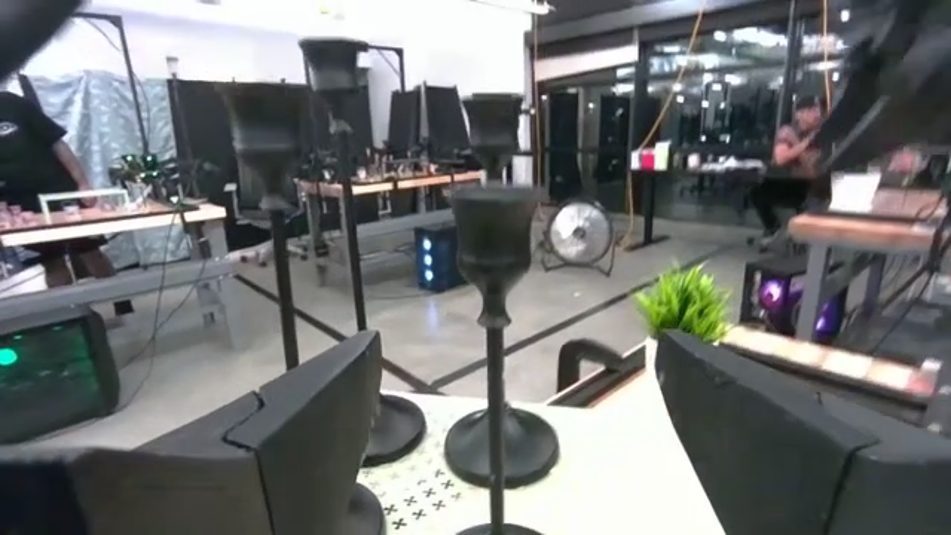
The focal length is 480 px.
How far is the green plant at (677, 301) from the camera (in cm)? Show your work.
Actual size ≈ 11.1 cm
Edge pixels: (635, 298), (725, 306)
Apparent size = √((725 − 635)² + (306 − 298)²) = 90 px
Distance = focal length × actual size / apparent size = 480 × 11.1 / 90 = 59.2 cm
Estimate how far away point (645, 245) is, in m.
4.633
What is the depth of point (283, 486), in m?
0.065
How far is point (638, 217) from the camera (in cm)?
483.9
